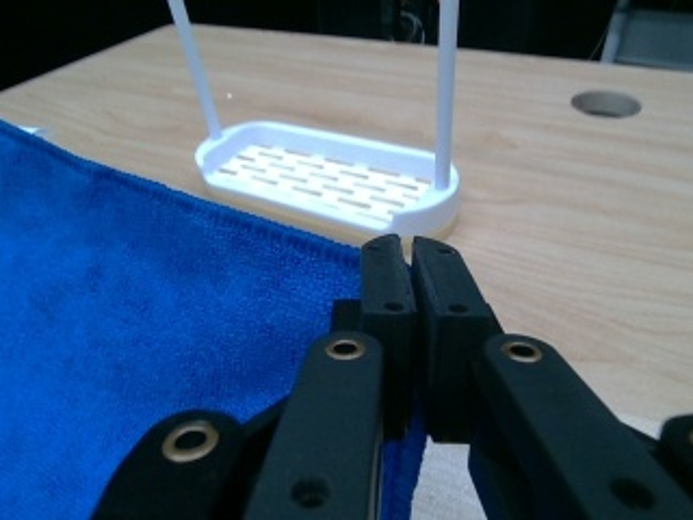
Work out how far pixel <221, 191> is from the camera's viewpoint. Answer in inches. No need to be exact. Answer: 11 inches
Do you have the white tray in sight? Answer: yes
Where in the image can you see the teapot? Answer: not in view
